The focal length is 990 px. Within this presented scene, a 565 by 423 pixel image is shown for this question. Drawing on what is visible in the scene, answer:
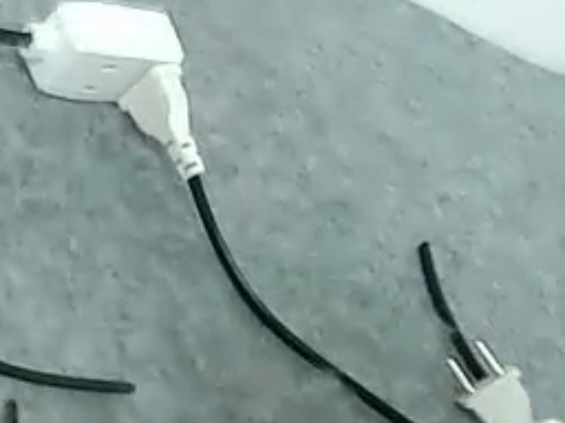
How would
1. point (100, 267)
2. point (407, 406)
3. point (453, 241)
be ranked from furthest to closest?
1. point (453, 241)
2. point (407, 406)
3. point (100, 267)

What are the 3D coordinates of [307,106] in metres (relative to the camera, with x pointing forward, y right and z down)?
(0.318, 0.008, -0.033)

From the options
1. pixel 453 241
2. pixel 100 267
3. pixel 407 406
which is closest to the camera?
pixel 100 267

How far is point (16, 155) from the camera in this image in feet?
0.763

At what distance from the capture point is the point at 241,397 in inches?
9.48

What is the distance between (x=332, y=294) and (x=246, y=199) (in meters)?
0.036

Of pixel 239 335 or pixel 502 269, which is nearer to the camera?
pixel 239 335

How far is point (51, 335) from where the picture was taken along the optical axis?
0.213 m

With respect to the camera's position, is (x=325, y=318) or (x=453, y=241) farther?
(x=453, y=241)

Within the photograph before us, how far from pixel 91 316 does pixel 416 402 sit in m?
0.102

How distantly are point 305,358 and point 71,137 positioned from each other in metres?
0.083

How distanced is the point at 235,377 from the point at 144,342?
27 millimetres

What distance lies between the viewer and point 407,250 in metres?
0.314

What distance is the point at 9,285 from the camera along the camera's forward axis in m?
0.213

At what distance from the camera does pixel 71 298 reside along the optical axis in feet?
0.726

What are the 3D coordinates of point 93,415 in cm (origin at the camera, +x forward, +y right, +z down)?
(21.1, -4.0, 4.4)

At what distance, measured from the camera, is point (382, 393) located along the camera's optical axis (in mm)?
274

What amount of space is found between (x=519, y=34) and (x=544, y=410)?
0.266 metres

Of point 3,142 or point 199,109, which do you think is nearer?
point 3,142

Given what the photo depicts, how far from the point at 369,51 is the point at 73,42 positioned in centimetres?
13.7

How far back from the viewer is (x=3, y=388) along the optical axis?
0.199 m

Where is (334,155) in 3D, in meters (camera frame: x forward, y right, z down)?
(0.315, 0.016, -0.017)

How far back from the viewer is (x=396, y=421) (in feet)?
0.884
